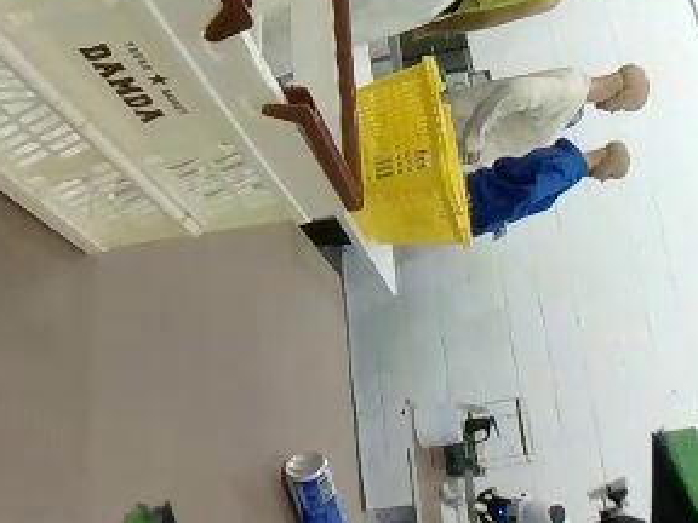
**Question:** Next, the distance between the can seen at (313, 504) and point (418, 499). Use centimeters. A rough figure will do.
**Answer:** About 185 centimetres apart.

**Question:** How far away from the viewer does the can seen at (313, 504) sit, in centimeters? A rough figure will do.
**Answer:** Estimated at 99 centimetres.

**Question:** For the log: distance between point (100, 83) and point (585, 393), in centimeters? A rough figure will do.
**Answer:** I get 457 centimetres.

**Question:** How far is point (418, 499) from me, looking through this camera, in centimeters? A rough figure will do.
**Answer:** Maybe 275 centimetres.

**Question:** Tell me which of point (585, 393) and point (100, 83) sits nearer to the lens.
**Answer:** point (100, 83)

